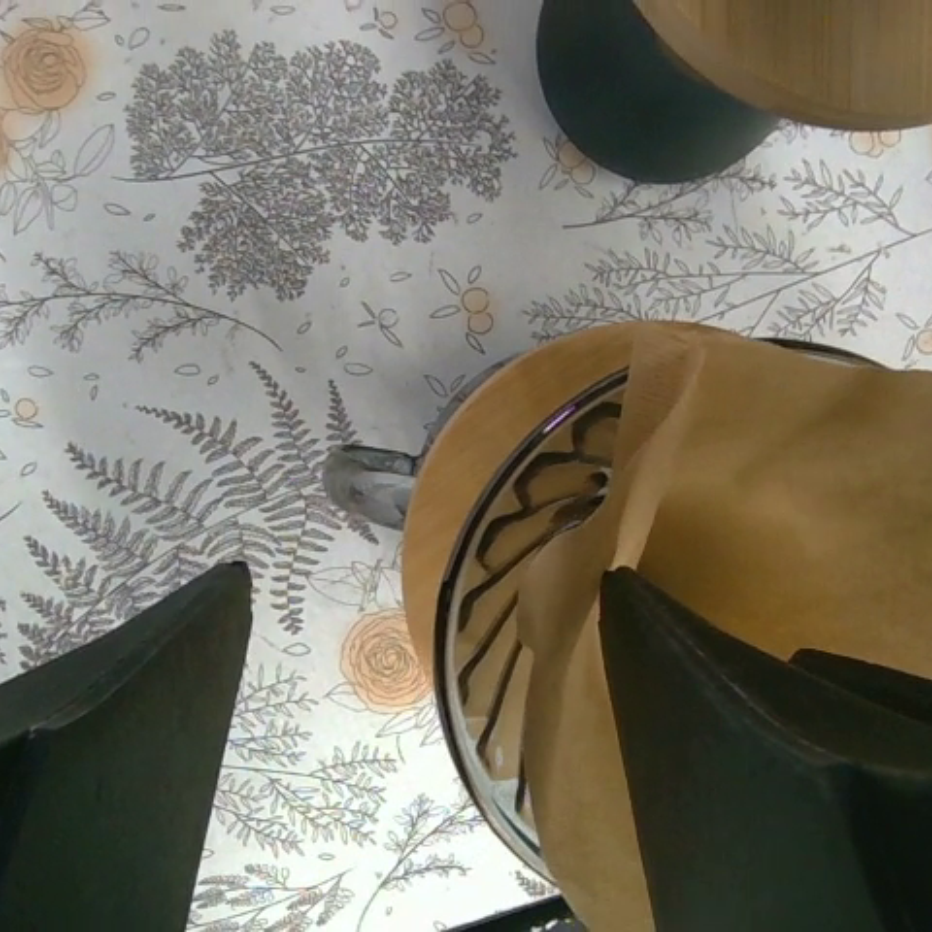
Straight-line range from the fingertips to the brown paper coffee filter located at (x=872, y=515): 3 inches.
